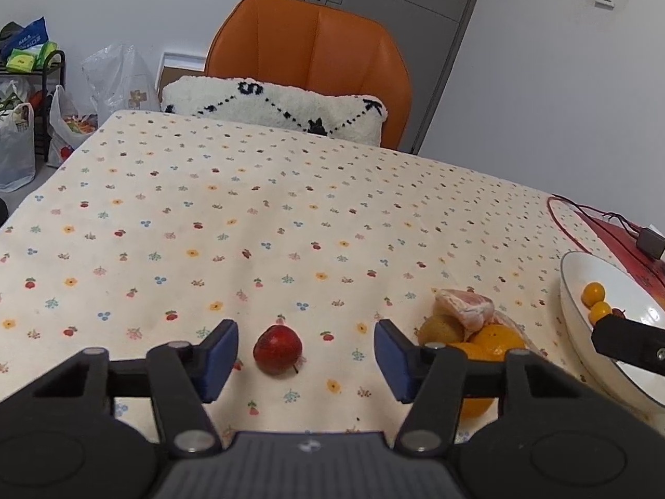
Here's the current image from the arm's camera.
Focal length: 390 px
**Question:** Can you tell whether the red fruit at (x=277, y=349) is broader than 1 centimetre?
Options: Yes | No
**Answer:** Yes

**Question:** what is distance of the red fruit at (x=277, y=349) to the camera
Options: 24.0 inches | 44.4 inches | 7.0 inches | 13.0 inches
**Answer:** 7.0 inches

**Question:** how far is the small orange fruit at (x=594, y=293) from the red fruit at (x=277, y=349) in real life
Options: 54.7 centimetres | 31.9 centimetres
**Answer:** 31.9 centimetres

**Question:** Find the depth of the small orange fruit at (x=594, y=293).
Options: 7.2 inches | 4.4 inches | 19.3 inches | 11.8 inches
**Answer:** 11.8 inches

